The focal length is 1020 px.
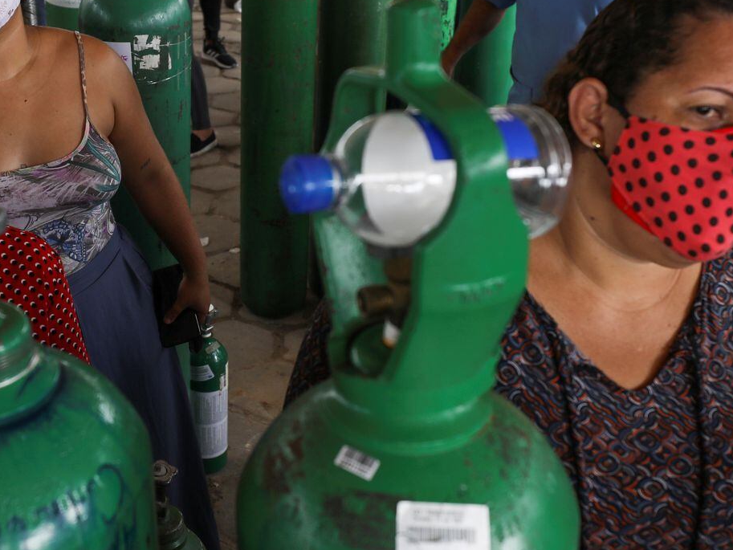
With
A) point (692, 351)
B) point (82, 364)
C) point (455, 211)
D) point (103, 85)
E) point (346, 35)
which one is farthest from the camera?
point (346, 35)

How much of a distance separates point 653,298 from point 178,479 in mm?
1332

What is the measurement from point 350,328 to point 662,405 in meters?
0.60

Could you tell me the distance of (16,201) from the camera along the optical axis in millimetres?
1988

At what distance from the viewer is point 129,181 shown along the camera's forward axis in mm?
2304

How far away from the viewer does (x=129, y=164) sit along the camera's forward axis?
2.28 metres

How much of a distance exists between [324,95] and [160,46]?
4.05 feet

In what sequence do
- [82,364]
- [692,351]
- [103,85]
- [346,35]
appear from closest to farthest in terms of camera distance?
[82,364]
[692,351]
[103,85]
[346,35]

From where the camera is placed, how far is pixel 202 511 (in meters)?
2.40

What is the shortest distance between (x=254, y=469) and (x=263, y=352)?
2.94m

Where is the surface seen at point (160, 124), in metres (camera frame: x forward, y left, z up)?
(2.87, 0.59, 0.43)

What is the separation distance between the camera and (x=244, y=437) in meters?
3.34

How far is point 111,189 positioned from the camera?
212cm

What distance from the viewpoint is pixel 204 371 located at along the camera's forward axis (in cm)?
263

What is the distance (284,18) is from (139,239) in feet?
3.60

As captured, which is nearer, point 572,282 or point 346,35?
point 572,282

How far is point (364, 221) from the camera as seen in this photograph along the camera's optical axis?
0.81 m

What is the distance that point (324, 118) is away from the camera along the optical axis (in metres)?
4.06

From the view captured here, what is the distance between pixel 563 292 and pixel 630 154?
0.64 feet

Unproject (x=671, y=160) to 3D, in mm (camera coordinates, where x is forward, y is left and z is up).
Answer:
(1293, -369, 141)

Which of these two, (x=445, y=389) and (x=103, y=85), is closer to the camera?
(x=445, y=389)

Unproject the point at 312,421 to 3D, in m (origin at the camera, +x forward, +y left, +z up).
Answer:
(0.89, 0.05, -0.13)

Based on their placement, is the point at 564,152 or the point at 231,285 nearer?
the point at 564,152
